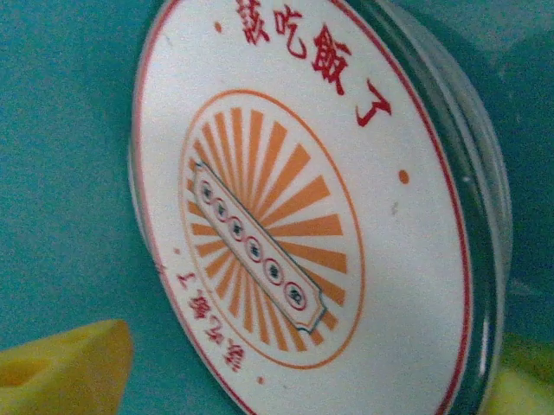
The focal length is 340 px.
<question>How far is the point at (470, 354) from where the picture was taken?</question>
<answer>Around 63 mm</answer>
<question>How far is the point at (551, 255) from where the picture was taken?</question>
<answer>Around 91 mm</answer>
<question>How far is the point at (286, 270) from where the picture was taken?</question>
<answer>Around 99 mm</answer>
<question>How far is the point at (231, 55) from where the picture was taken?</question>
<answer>Around 92 mm</answer>
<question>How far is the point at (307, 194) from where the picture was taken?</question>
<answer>Around 85 mm</answer>
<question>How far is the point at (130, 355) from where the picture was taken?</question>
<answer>Around 93 mm</answer>
